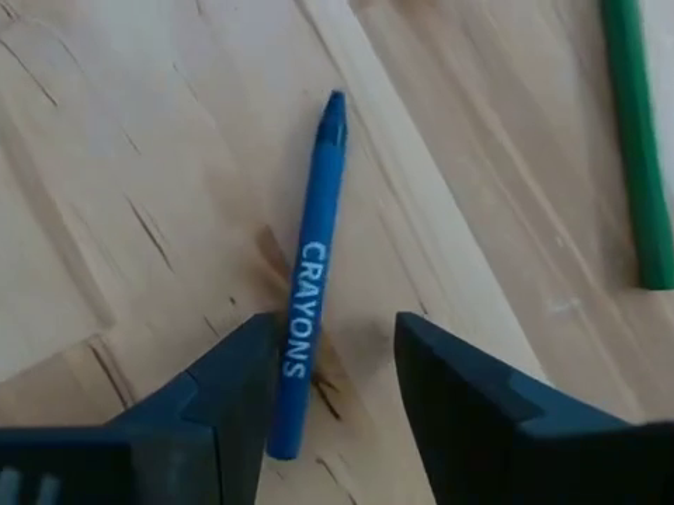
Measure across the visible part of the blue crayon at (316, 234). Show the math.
Physical span ≈ 8.6 cm
Opposite edges: (283, 459), (338, 91)
Span in the image = √((338 − 283)² + (459 − 91)²) = 372 px
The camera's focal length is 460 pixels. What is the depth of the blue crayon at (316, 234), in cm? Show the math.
Distance = focal length × physical span ÷ span in the image = 460 × 8.6 ÷ 372 = 10.6 cm
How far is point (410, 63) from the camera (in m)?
0.113
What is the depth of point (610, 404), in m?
0.112
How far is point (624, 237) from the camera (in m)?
0.114
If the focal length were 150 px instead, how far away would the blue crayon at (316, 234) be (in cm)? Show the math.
Distance = focal length × physical span ÷ span in the image = 150 × 8.6 ÷ 372 = 3.5 cm
